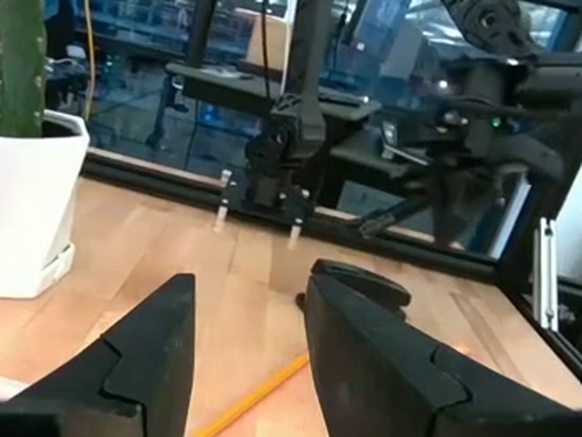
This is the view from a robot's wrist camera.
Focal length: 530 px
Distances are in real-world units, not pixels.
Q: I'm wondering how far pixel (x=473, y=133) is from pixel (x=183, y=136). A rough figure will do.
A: 295 cm
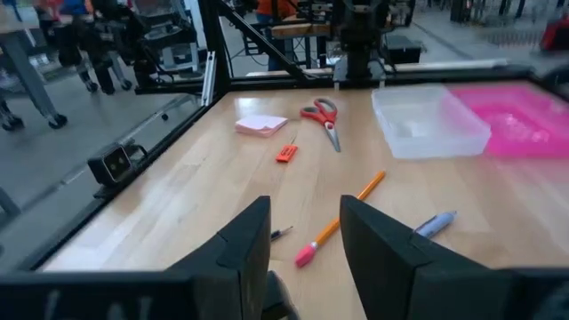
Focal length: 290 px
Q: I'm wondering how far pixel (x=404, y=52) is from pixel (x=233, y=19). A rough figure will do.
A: 219 cm
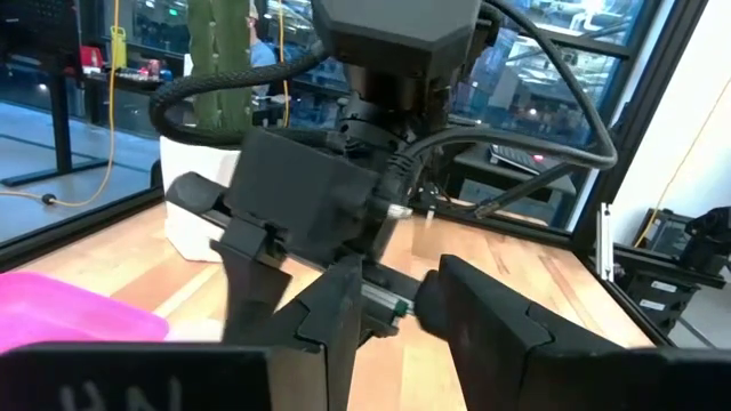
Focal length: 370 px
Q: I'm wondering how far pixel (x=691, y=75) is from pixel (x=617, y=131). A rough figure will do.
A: 293 cm
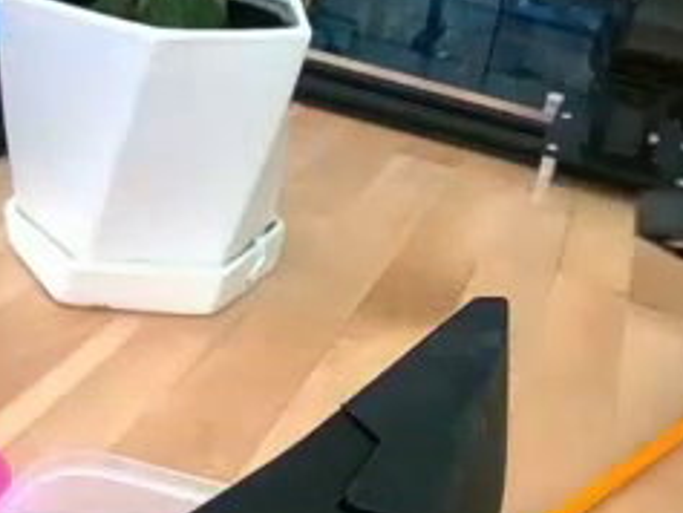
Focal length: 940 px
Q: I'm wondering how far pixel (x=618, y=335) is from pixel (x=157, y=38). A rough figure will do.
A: 29 cm
